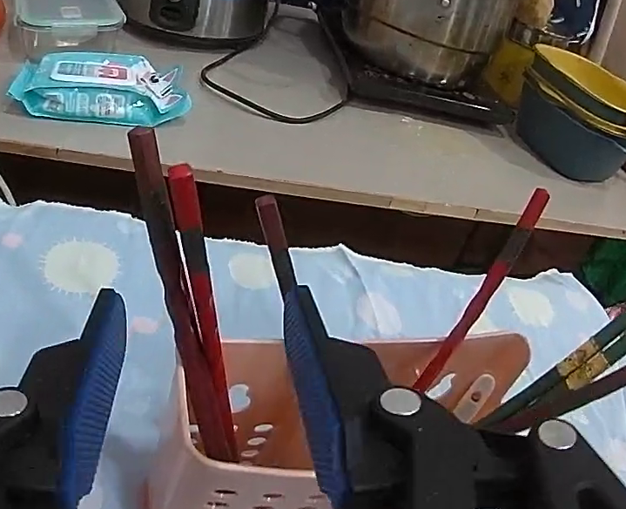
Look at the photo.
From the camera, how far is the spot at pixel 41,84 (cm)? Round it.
approximately 49 centimetres
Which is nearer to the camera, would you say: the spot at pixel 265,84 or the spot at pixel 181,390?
the spot at pixel 181,390
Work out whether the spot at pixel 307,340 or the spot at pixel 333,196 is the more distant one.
the spot at pixel 333,196
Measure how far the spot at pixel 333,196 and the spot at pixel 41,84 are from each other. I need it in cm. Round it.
approximately 34 centimetres
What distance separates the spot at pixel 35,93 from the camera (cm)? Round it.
approximately 49 centimetres
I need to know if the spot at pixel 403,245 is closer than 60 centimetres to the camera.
no
